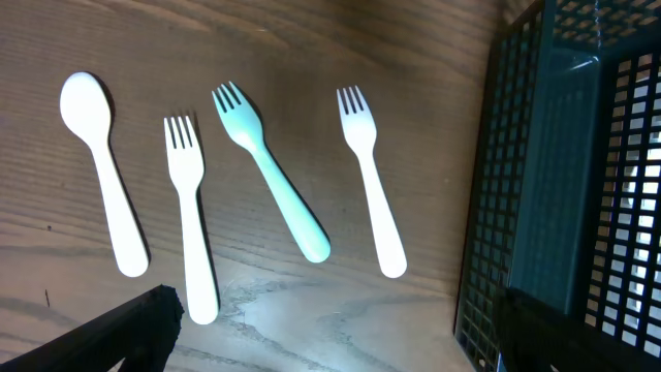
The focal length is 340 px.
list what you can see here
A white spoon, two white forks, a teal fork and a dark green basket on a wooden surface, with black gripper fingers at the bottom edge.
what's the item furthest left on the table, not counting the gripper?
It's a white spoon.
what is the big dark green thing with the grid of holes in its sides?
It's a plastic basket.
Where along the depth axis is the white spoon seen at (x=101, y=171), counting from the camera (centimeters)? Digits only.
25.5
